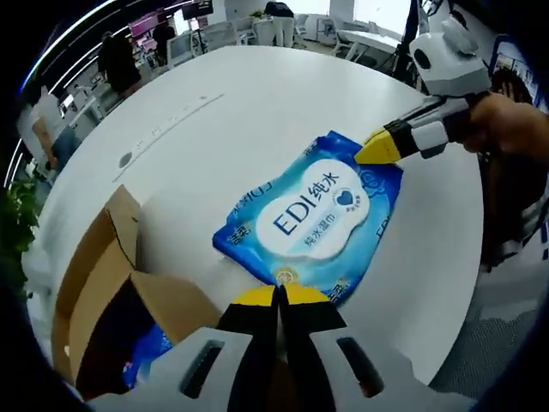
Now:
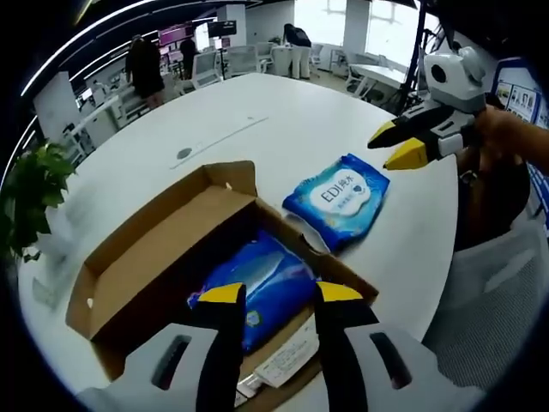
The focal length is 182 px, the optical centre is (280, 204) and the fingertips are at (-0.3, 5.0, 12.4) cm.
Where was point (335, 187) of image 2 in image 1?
[302, 201]
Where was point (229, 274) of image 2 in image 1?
[150, 352]
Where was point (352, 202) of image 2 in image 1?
[333, 230]
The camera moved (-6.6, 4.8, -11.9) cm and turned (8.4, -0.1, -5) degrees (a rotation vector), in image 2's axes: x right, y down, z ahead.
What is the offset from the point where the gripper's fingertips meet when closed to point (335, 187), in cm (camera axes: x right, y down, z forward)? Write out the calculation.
Same point in image 1: (302, 201)
Lens distortion: small
With the camera's turn undone = (302, 201) rotated by (-8.4, 0.1, 5) degrees = (302, 230)
Shift in y = 230 − 187 = 43 px
Pixels from centre = 230 − 204 = 26 px
Depth = (focal length × move down − pixels from centre × move ahead) ÷ shift = (182 × 4.8 − 26 × (-11.9)) ÷ 43 = (873.6 − (-309.4)) ÷ 43 = 1183 ÷ 43 = 27.5 cm
Right of the camera ≈ 8.6 cm
Down from the camera ≈ -2.6 cm
From the fingertips = (right, down, depth) − fingertips = (8.6, -2.6, 27.5) − (-0.3, 5.0, 12.4) = (8.9, -7.6, 15.1) cm
Between the fingers? no
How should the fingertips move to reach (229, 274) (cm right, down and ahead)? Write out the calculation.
Same point in image 1: (150, 352)
Lens distortion: too large to triangulate
Depth ≈ 16.6 cm
Right of the camera ≈ -5.1 cm
Down from the camera ≈ 6.9 cm
From the fingertips = (right, down, depth) − fingertips = (-5.1, 6.9, 16.6) − (-0.3, 5.0, 12.4) = (-4.8, 1.9, 4.2) cm
Between the fingers? no
